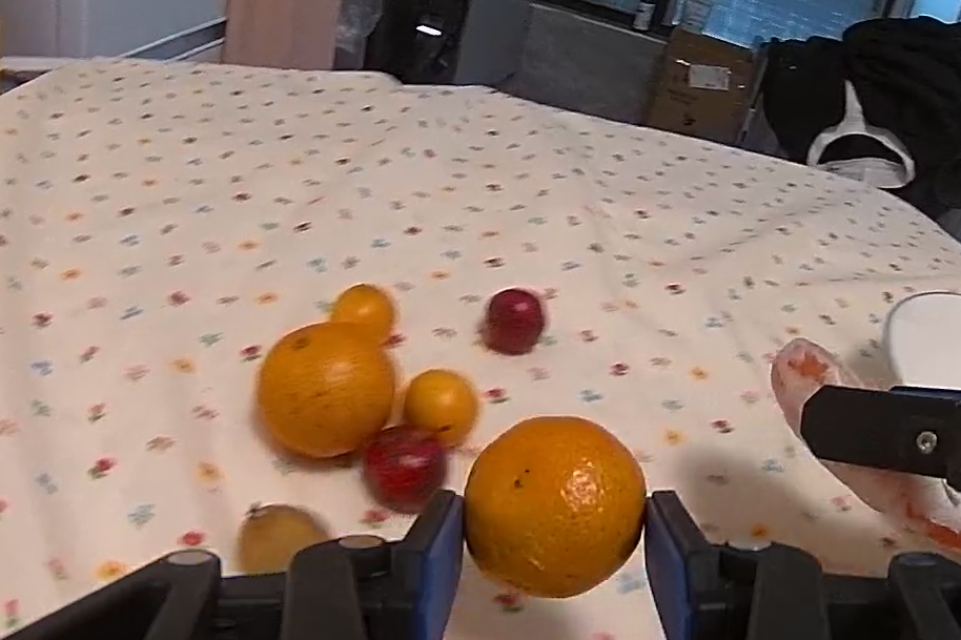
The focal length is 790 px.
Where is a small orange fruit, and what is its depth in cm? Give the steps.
Pixel: (440, 401)
Endpoints: (409, 384), (473, 424)
Span in the image = sqrt((473 - 409)^2 + (424 - 384)^2) = 75 px
Actual span ≈ 2.4 cm
Distance from the camera = focal length * actual span / span in the image = 790 * 2.4 / 75 = 25.3 cm
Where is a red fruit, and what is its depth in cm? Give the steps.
Pixel: (405, 468)
Endpoints: (375, 495), (432, 437)
Span in the image = sqrt((432 - 375)^2 + (495 - 437)^2) = 81 px
Actual span ≈ 2.4 cm
Distance from the camera = focal length * actual span / span in the image = 790 * 2.4 / 81 = 23.4 cm
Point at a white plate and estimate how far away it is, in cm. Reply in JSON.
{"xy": [942, 339], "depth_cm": 35.1}
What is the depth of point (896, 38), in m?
1.198
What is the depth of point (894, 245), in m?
0.514
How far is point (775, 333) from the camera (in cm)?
36.8
